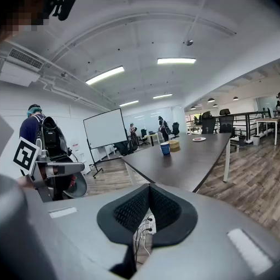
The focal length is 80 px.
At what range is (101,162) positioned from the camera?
3.80 m

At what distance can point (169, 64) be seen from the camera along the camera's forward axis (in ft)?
9.71

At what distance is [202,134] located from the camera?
1.11m

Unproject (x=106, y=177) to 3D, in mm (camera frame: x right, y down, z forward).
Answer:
(-962, 1063, 2209)

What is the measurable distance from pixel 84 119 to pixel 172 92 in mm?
6365

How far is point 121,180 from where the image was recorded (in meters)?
1.89

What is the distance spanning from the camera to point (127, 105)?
6.21m

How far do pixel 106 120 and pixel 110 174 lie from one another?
5.216ft

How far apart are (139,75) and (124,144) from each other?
3.66m

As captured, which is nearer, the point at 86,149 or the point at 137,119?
the point at 86,149

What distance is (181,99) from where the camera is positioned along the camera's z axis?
5.79 metres

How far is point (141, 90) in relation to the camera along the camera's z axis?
5257mm

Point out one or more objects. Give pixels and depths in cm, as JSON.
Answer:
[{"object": "container", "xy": [174, 144], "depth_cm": 80.4}]

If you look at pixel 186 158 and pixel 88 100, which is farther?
pixel 88 100

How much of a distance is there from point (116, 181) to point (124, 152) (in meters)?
1.17

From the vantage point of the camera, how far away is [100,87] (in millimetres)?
4006

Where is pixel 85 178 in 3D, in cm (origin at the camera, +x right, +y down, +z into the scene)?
(-183.5, 124.7, 240.8)

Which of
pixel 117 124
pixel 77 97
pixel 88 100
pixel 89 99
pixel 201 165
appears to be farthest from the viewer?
pixel 89 99
